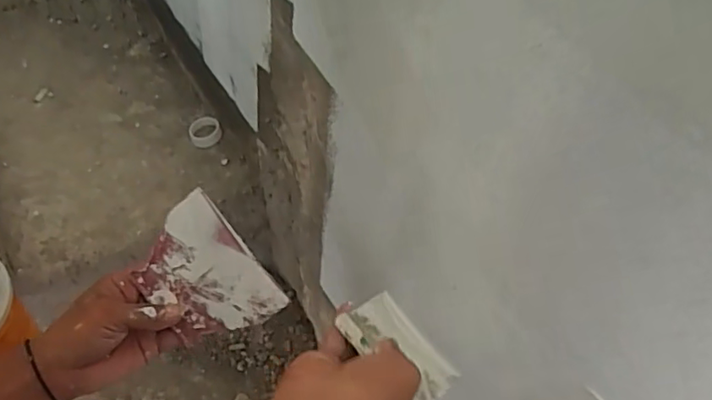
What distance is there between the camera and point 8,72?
1.077 m

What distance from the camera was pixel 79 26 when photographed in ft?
3.954

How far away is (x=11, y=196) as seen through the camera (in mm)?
858

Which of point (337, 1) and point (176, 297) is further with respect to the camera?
point (337, 1)

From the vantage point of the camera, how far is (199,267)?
485 millimetres

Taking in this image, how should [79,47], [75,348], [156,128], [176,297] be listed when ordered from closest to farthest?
[75,348]
[176,297]
[156,128]
[79,47]

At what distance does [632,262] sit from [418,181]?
209mm

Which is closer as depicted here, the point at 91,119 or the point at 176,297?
the point at 176,297

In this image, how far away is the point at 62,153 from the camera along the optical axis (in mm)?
966

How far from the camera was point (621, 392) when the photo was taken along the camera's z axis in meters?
0.407

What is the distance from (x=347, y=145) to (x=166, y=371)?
22.89 inches

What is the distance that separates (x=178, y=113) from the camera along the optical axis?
103.6 cm

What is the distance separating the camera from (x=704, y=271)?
331 millimetres

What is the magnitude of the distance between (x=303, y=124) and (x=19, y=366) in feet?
1.381

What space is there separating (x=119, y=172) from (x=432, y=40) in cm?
66.9

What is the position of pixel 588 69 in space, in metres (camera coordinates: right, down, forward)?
(0.125, -0.070, 0.353)

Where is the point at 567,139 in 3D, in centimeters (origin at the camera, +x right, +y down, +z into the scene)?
(12.5, -3.5, 38.2)

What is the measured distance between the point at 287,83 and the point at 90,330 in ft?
1.270

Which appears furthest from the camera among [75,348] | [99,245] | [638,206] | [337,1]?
[99,245]

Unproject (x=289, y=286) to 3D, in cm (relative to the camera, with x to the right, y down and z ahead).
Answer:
(-12.4, 15.8, 104.4)

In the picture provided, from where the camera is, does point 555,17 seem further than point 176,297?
No

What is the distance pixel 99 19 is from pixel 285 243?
0.680 metres

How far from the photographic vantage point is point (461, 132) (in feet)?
1.513
